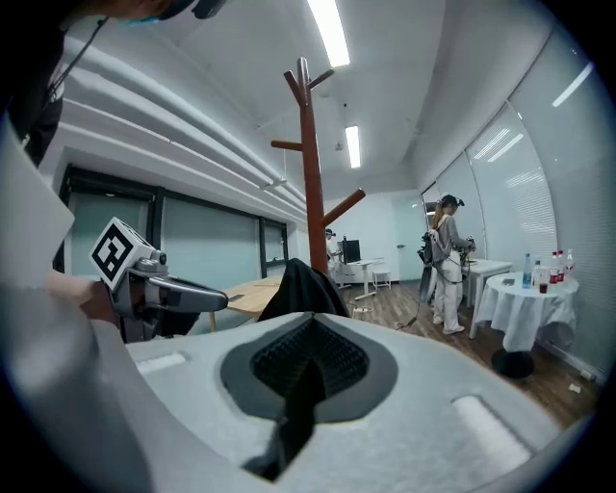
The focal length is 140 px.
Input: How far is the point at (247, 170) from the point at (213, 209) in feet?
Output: 2.5 feet
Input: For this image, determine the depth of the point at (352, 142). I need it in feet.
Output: 7.1 feet
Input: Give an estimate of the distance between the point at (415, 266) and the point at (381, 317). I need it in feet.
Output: 7.5 feet
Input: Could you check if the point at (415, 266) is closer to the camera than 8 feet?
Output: Nope
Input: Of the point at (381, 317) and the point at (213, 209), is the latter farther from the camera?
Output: Nope
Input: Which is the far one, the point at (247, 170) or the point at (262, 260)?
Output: The point at (262, 260)
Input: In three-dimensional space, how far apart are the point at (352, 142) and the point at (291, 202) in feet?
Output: 5.1 feet
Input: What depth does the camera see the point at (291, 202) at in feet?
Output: 8.8 feet
